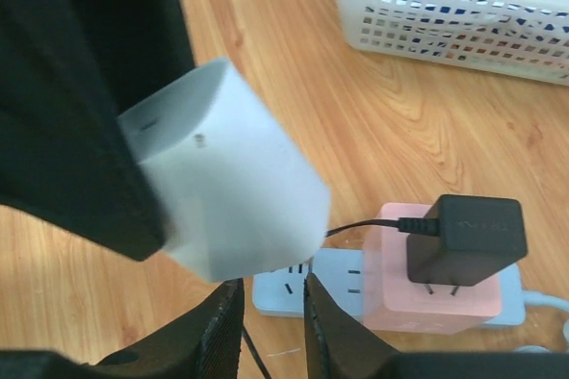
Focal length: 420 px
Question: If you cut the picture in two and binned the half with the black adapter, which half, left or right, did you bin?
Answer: right

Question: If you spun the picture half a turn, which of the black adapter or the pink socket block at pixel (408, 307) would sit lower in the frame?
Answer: the black adapter

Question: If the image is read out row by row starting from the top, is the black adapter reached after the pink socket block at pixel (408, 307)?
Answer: no

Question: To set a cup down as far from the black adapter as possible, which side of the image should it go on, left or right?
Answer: left

